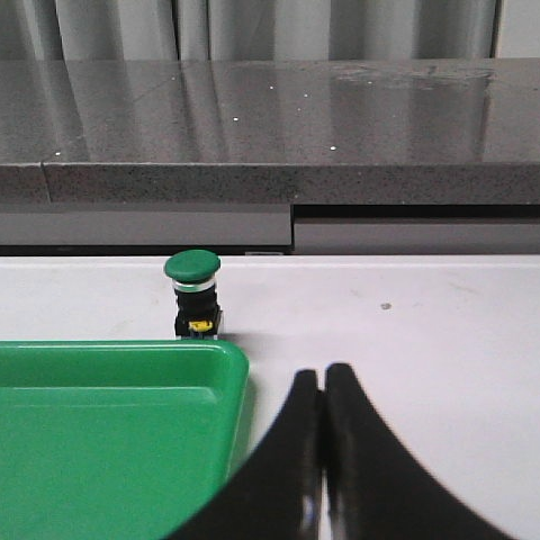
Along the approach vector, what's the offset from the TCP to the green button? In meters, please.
0.258m.
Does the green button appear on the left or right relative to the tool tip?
Left.
